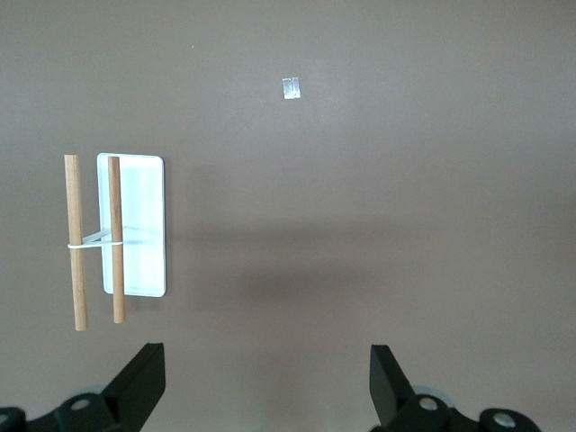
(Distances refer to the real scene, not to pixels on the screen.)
Distance (the spot at x=555, y=358, the spot at x=76, y=372): 85cm.
measured distance the spot at x=518, y=122 to the spot at x=172, y=286: 62cm.
camera range to the spot at x=76, y=372: 63cm.
distance camera to the spot at x=172, y=286: 60cm.
range to the spot at x=555, y=358: 60cm.
